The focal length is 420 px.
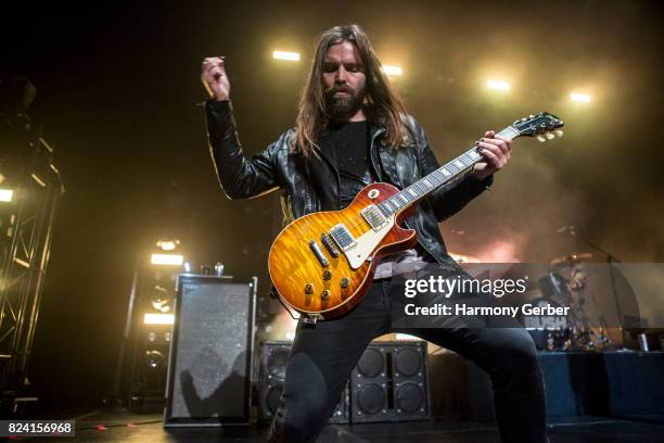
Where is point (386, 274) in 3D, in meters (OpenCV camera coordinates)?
(0.20, 0.19, 1.55)

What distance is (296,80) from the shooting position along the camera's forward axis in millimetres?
8117

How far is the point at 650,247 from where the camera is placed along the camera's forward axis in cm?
831

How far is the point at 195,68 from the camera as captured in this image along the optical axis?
7.67 meters

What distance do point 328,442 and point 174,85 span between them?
6.71m

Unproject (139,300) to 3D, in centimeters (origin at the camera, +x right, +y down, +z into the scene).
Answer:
(-334, 136, 729)

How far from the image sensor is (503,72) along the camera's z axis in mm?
8383

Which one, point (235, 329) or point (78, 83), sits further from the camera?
point (78, 83)

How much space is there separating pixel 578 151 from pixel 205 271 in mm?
8079

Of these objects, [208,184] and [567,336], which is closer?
[567,336]

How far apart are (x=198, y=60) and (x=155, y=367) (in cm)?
530

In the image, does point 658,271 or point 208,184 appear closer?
point 658,271

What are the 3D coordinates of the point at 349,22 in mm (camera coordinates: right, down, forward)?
(313, -3481, 7359)

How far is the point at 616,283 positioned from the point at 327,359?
18.8 ft

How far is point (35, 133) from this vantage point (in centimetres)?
579

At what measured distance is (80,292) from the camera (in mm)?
7281

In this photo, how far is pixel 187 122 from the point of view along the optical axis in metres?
8.22

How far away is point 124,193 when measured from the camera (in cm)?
789

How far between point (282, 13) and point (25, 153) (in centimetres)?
441

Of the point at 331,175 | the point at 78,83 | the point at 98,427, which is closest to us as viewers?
the point at 331,175

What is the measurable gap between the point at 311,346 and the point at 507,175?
888cm

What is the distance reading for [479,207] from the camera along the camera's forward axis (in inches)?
355

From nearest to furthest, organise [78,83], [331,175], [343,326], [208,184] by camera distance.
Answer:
[343,326] → [331,175] → [78,83] → [208,184]
